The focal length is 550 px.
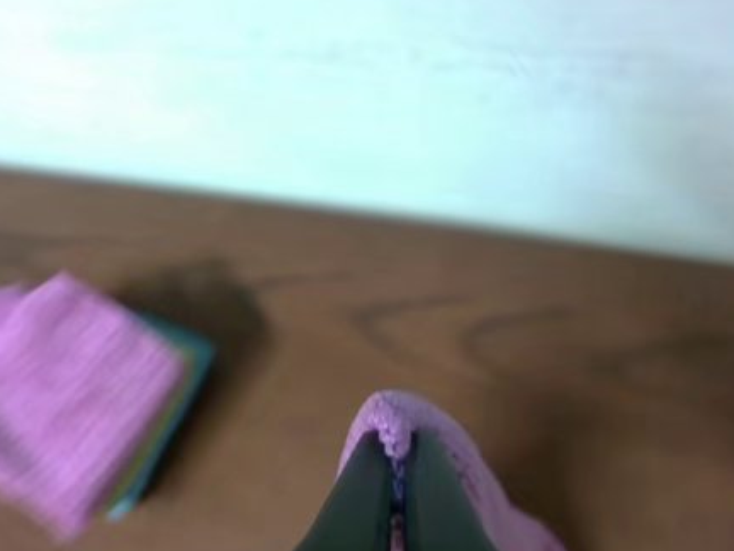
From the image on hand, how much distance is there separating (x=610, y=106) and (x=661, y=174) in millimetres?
72

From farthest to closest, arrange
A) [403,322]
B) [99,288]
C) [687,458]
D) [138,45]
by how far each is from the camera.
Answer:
1. [99,288]
2. [138,45]
3. [403,322]
4. [687,458]

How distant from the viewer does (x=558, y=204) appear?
0.463 m

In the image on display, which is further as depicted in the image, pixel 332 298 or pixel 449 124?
pixel 332 298

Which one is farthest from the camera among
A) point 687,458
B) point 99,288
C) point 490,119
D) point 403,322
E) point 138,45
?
point 99,288

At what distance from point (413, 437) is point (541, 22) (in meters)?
0.339

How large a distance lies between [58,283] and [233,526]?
0.210 metres

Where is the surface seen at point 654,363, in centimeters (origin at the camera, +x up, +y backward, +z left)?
(-6.4, -39.3, -21.2)

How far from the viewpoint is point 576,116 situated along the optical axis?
392 millimetres

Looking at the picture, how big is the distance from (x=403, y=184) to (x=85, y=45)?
318 mm

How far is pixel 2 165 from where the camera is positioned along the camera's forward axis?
2.422 feet

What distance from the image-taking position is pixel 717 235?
42.4 centimetres

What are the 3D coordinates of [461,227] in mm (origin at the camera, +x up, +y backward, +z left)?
(44, -493, -86)

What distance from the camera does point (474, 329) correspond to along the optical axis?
1.437 feet

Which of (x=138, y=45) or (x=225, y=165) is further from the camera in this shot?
(x=225, y=165)

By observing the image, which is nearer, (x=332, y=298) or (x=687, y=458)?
(x=687, y=458)

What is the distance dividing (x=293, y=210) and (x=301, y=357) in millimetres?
159

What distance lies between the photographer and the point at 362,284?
483 millimetres

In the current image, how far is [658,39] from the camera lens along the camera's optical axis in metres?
0.330

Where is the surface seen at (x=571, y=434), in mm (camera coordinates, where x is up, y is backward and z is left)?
(-112, -381, -145)

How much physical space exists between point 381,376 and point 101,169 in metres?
0.449

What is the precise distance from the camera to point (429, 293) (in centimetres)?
46.4

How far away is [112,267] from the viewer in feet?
1.825
